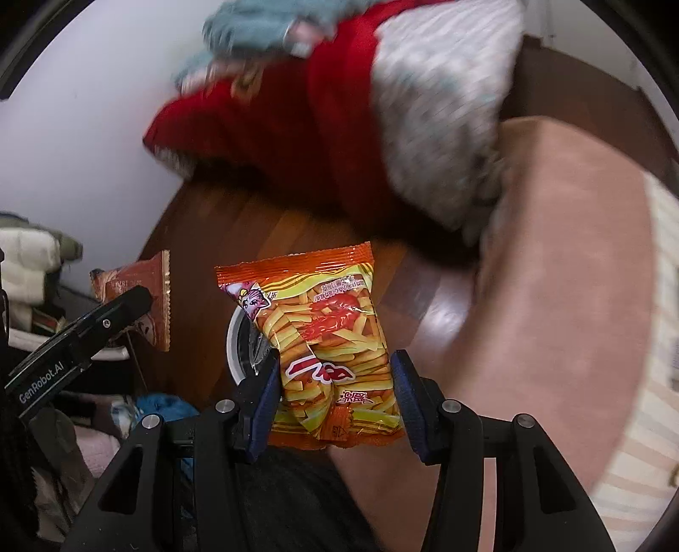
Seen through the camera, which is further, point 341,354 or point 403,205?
point 403,205

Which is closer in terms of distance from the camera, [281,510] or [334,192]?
[281,510]

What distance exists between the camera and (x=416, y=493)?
0.161 m

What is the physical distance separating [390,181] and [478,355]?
0.421 meters

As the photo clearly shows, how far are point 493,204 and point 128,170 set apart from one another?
4.960ft

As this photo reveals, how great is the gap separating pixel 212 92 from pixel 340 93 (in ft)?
1.596

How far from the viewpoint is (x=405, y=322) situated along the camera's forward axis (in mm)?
621

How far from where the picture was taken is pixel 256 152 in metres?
0.641

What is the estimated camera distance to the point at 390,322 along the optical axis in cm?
63.4

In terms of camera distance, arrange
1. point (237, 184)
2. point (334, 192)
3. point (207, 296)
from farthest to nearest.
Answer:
point (237, 184), point (207, 296), point (334, 192)

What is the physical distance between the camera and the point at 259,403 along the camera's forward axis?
0.078 m

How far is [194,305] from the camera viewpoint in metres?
0.912

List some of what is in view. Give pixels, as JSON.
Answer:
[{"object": "counter", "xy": [585, 271]}]

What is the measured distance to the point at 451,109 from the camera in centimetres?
28.6

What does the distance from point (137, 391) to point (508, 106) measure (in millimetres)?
1229

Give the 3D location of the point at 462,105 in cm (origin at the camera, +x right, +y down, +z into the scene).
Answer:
(17.5, -25.7, 27.2)

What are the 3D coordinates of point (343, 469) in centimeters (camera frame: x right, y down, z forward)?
(0.5, 19.4, 23.3)

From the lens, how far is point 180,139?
83.7cm
